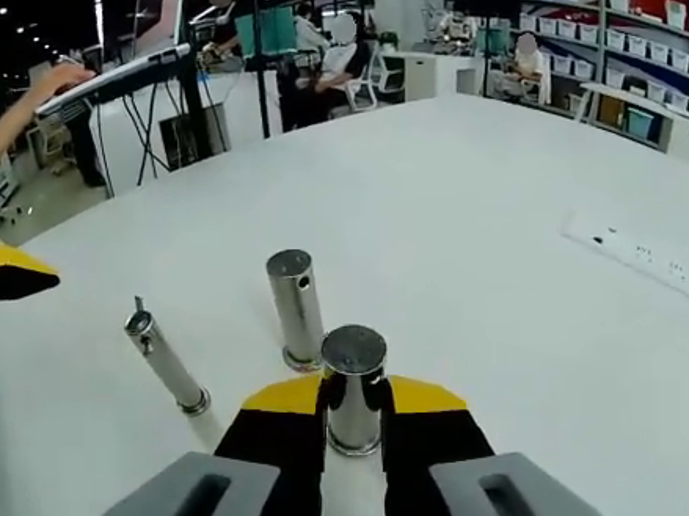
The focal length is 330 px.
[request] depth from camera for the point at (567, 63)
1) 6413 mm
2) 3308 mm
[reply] 2
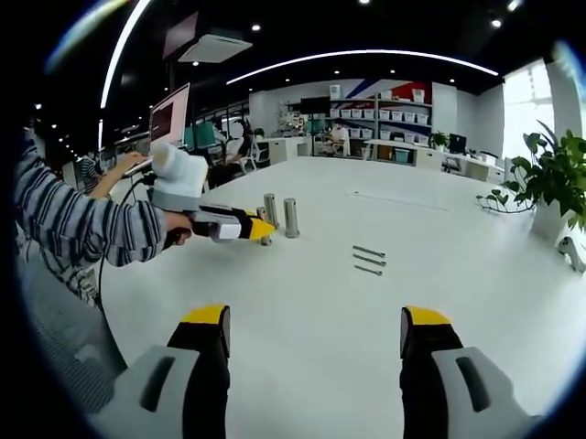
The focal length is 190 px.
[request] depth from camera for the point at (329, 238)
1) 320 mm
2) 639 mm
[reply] 1
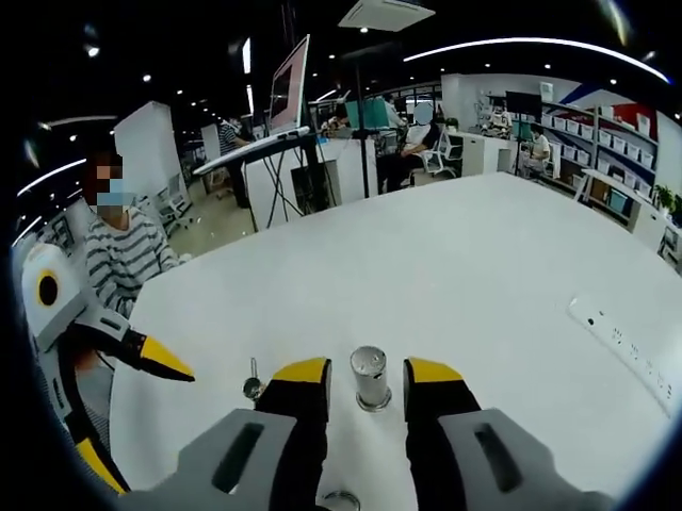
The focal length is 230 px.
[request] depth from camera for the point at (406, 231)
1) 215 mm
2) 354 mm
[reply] 2
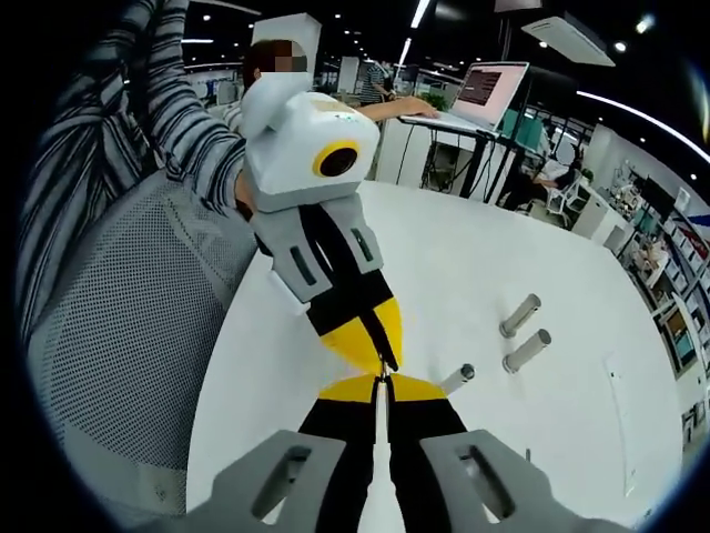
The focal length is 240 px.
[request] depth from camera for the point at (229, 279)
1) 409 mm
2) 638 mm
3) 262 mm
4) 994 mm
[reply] 3
